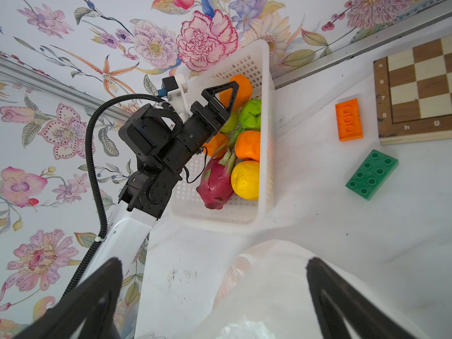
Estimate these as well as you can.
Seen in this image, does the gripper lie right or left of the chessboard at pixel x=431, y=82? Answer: left
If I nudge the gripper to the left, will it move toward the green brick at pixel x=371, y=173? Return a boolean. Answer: false
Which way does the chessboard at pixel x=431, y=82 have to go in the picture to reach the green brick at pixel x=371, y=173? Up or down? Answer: down
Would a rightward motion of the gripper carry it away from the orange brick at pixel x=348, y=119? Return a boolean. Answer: false
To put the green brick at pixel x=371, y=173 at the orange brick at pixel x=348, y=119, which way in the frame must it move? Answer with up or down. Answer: up
